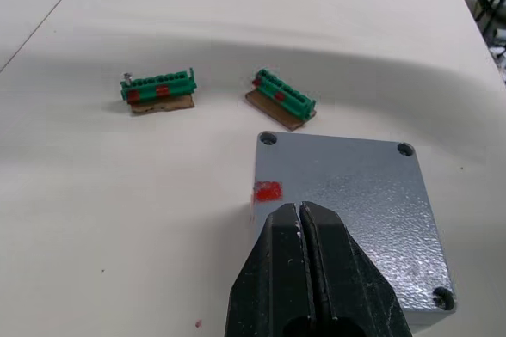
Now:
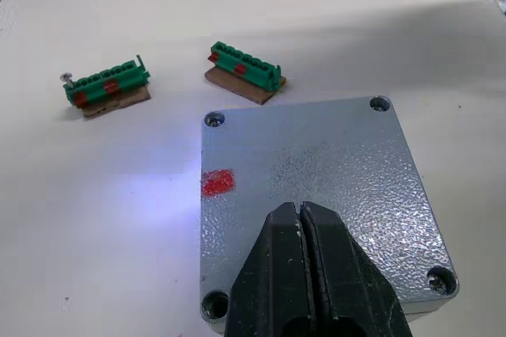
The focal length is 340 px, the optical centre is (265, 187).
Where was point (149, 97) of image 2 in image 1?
[193, 106]
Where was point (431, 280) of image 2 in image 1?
[434, 298]
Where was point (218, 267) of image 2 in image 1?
hidden
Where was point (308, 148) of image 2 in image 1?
[343, 176]
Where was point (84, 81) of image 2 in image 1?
[140, 81]
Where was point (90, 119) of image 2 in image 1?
[138, 116]
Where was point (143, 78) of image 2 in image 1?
[191, 88]
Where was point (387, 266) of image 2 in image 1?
[401, 282]
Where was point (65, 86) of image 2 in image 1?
[123, 83]
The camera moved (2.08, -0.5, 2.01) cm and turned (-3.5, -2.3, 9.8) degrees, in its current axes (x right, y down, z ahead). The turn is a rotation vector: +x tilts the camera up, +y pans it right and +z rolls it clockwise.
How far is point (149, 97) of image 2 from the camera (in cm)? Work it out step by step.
In image 1: (193, 106)
Lens distortion: small
Without the rotation = (193, 106) rotated by (3.5, 2.3, -9.8) degrees = (192, 97)
Shift in x = 192 - 149 = 43 px
Pixels from centre = 192 - 265 = -73 px
Depth = (focal length * move right - pixels from centre * move ahead) / shift = (340 * 2.08 - (-73) * 2.01) / 43 = (707.2 - (-146.73)) / 43 = 853.93 / 43 = 19.9 cm
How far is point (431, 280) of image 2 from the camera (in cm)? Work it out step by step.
In image 1: (434, 298)
Lens distortion: small
Without the rotation = (434, 298) rotated by (3.5, 2.3, -9.8) degrees = (463, 246)
Shift in y = 246 - 280 = -34 px
Pixels from centre = 246 - 187 = 59 px
Depth = (focal length * move down - pixels from centre * move ahead) / shift = (340 * (-0.5) - 59 * 2.01) / (-34) = (-170 - 118.59) / (-34) = -288.59 / (-34) = 8.5 cm
